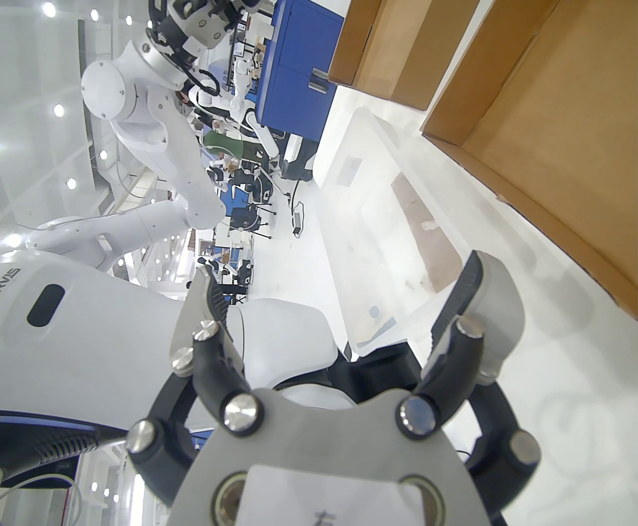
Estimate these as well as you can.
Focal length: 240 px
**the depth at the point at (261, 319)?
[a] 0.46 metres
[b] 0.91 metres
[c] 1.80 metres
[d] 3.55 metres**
a

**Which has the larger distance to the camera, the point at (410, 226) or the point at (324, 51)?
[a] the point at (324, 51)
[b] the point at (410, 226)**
a

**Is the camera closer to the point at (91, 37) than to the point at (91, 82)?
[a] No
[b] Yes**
a

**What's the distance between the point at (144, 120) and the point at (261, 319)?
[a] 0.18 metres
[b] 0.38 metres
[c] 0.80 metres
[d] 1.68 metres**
b

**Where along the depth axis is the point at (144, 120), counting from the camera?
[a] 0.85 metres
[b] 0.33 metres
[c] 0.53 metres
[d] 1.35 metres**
b

